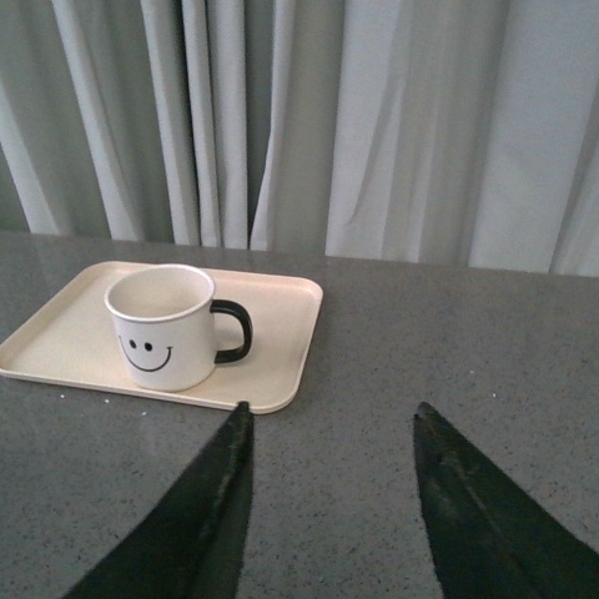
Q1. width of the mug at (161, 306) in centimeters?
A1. 10.8 centimeters.

